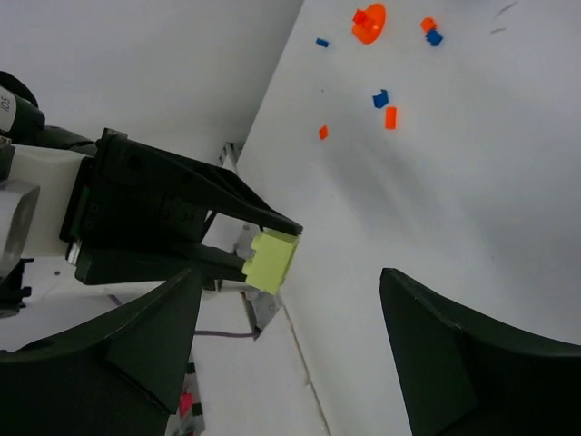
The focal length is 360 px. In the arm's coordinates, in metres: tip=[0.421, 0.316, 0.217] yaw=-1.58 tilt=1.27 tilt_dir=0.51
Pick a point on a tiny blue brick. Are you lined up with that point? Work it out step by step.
Tiny blue brick: at (434, 38)
Going straight down, the gripper lands at: (543, 268)
Offset right in the picture ≈ -0.077 m
Offset up in the picture ≈ 0.230 m
Picture right, in the arm's axes = (cos(yaw), sin(yaw)) = (cos(-1.58), sin(-1.58)) = (-0.009, -1.000)
Picture up, in the arm's axes = (-sin(yaw), cos(yaw)) = (1.000, -0.009)
Move = offset right × picture right + offset up × picture up = -0.077 × (-0.009, -1.000) + 0.230 × (1.000, -0.009) = (0.231, 0.075) m
Goal = tip + move = (0.421, 0.316) + (0.231, 0.075) = (0.652, 0.391) m
Length of the move = √(0.231² + 0.075²) = 0.243 m
Lined up (within 0.02 m)? 0.243 ≥ 0.02, so no
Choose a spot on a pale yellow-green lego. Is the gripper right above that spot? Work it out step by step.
Pale yellow-green lego: at (265, 270)
Going straight down, the gripper lands at: (543, 268)
Offset right in the picture ≈ -0.055 m
Offset up in the picture ≈ 0.000 m
Picture right, in the arm's axes = (cos(yaw), sin(yaw)) = (cos(-1.58), sin(-1.58)) = (-0.009, -1.000)
Picture up, in the arm's axes = (-sin(yaw), cos(yaw)) = (1.000, -0.009)
Move = offset right × picture right + offset up × picture up = -0.055 × (-0.009, -1.000) + 0.000 × (1.000, -0.009) = (0.000, 0.055) m
Goal = tip + move = (0.421, 0.316) + (0.000, 0.055) = (0.421, 0.371) m
Length of the move = √(0.000² + 0.055²) = 0.055 m
Lined up (within 0.02 m)? 0.055 ≥ 0.02, so no
